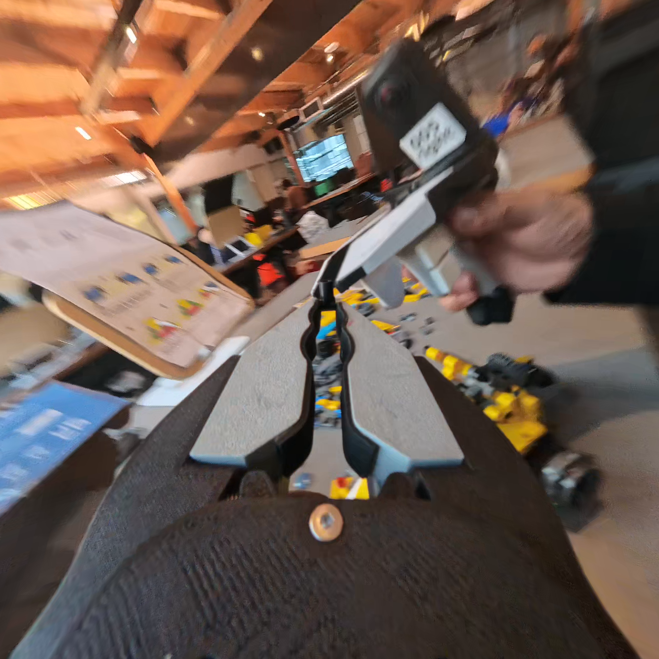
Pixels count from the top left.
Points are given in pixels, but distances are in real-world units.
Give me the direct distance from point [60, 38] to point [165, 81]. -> 1.641 metres
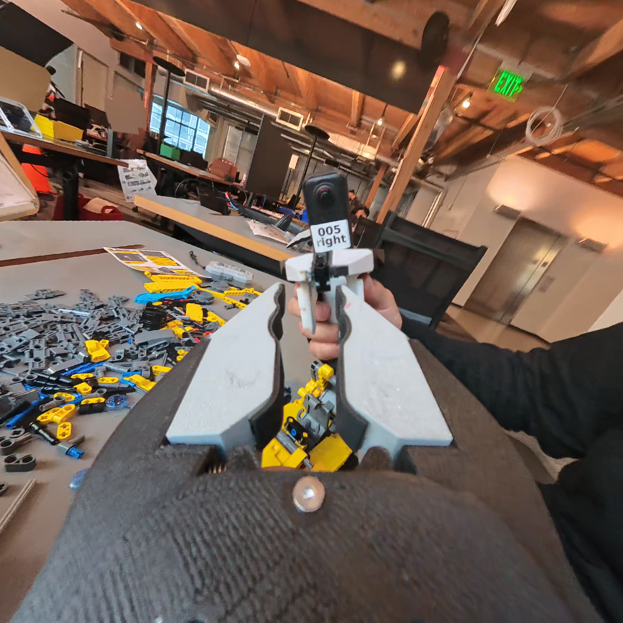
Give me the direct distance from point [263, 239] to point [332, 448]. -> 0.701 metres
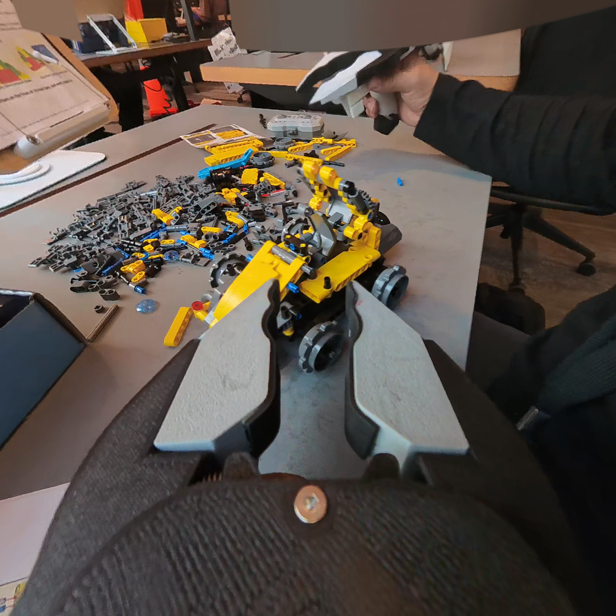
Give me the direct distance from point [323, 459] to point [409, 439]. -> 0.115 metres
